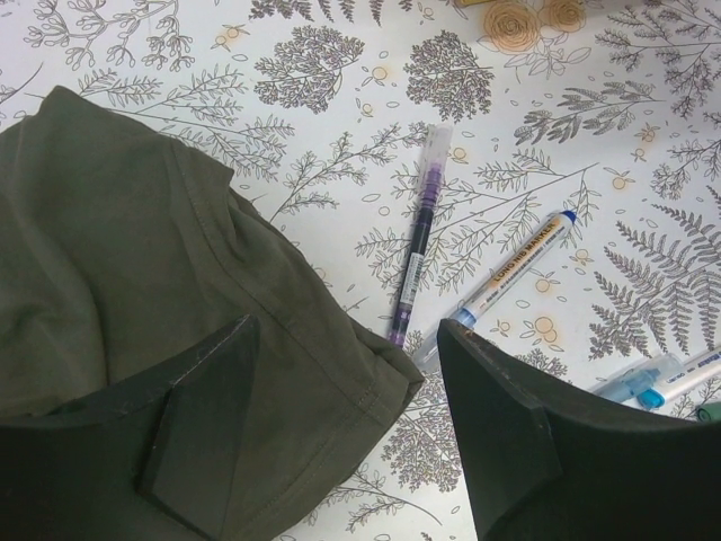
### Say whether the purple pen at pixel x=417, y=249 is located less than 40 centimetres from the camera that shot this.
Yes.

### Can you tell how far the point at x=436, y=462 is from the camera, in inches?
9.8 inches.

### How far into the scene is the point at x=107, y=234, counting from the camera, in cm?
22.4 centimetres.

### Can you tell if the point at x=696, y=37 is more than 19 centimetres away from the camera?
Yes.

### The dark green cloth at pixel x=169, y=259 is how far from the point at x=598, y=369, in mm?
254 millimetres.

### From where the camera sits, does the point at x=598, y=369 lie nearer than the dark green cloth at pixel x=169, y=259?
No.

